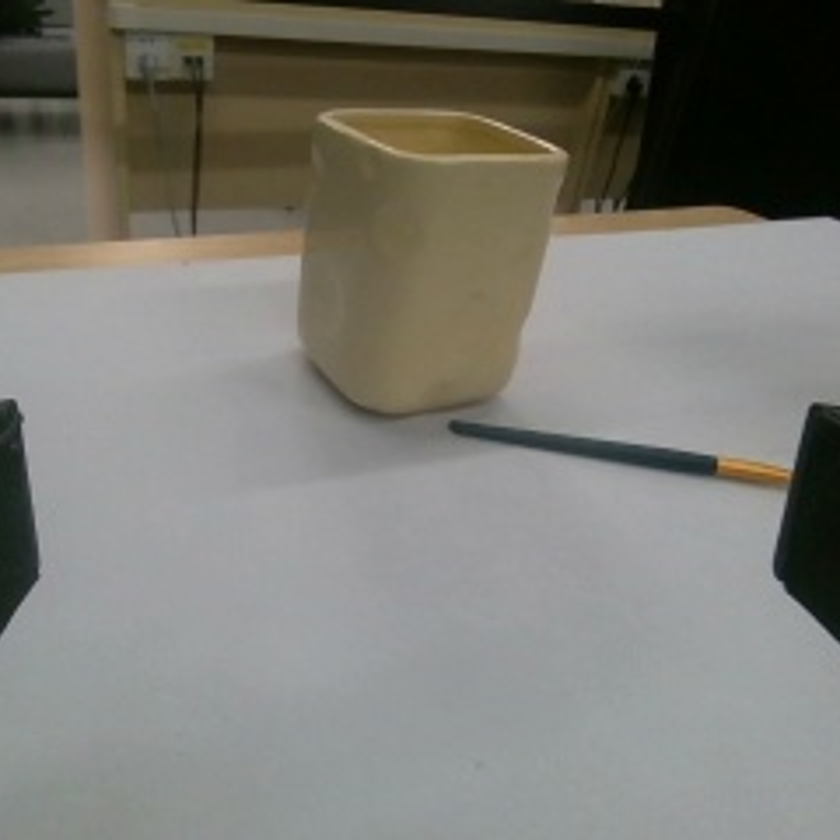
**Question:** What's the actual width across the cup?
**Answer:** ~3.8 inches

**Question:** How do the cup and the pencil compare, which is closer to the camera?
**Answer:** the cup

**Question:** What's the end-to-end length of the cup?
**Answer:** ~5.4 inches

